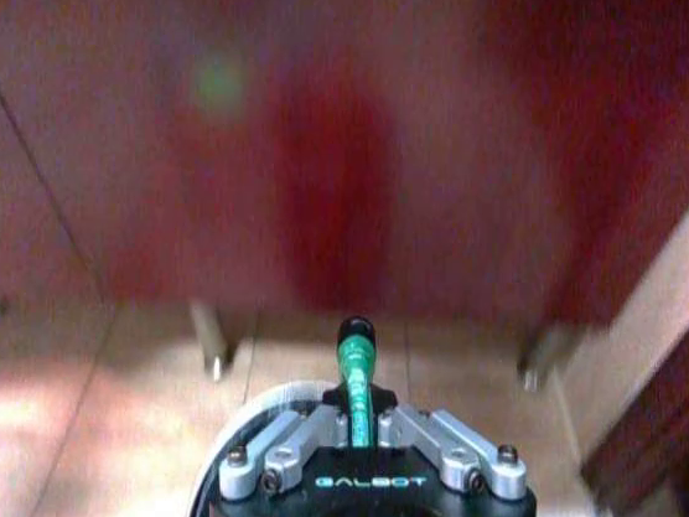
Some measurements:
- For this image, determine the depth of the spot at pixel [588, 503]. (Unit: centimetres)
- Roughly 62.8 centimetres.
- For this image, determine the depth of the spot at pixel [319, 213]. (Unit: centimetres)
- Roughly 49.2 centimetres.
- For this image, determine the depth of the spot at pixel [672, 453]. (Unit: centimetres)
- Roughly 49.1 centimetres.
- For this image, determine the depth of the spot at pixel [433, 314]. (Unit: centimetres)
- Roughly 58.9 centimetres.
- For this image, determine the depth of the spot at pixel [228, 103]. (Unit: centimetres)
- Roughly 41.5 centimetres.
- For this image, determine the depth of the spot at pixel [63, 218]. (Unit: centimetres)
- Roughly 50.3 centimetres.
